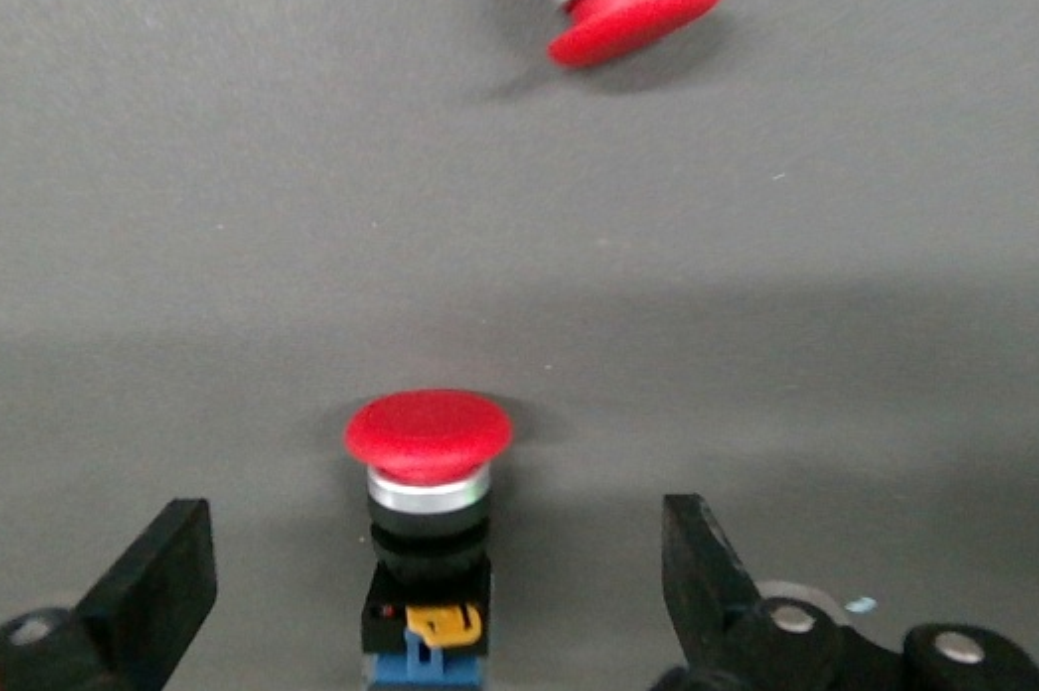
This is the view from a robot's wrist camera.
For my lab report, what is the width of the red button at <428, 437> in m? Just the number.
0.039
The red button at <428, 437> is how far from the camera in m? Just the number.
0.175
